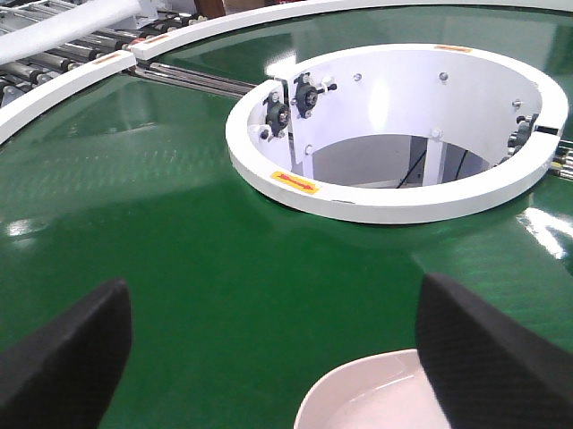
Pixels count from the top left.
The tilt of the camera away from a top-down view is 52 deg.
